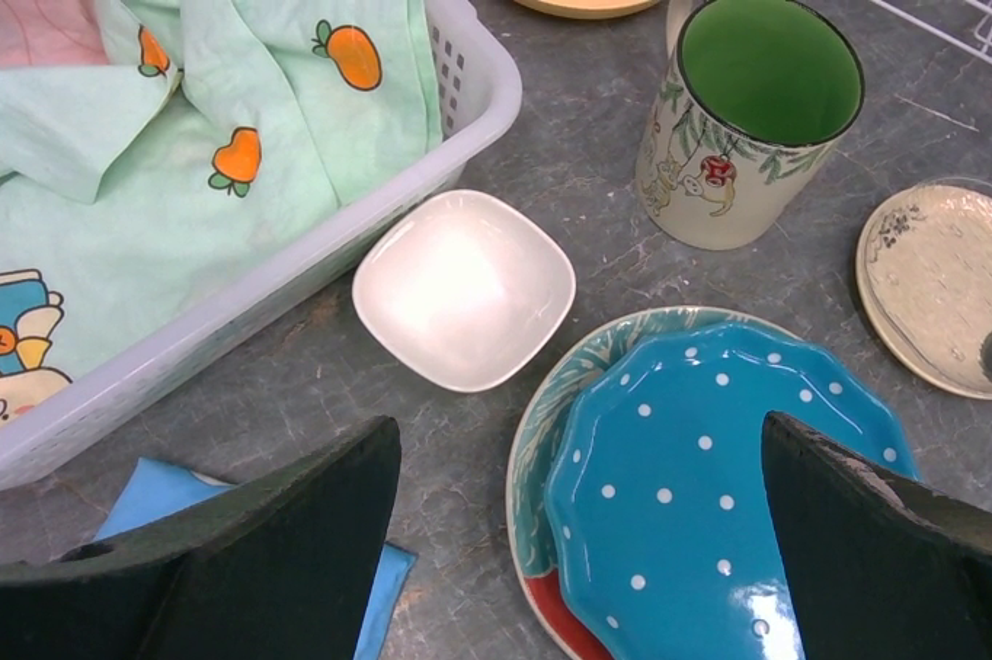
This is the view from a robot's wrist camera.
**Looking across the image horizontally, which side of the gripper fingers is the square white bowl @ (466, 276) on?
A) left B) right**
A)

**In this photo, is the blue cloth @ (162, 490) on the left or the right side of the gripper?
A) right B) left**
B)

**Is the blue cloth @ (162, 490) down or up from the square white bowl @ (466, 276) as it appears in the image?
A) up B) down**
B)

